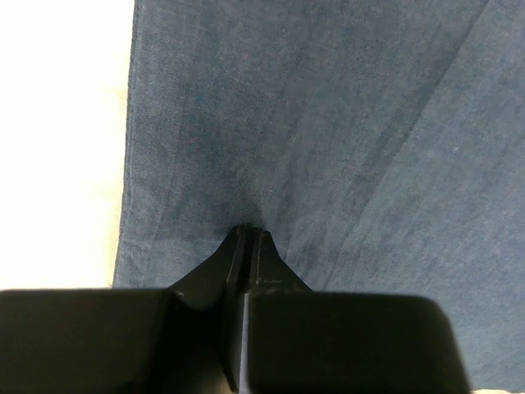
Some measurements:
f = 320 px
How far must I translate sideways so my jaws align with the cloth seen at 354,129? No need to be exact.
Answer: 41 millimeters to the right
Guess how far the cloth seen at 354,129 is from the lens. No need to be exact.
Answer: 123 millimeters
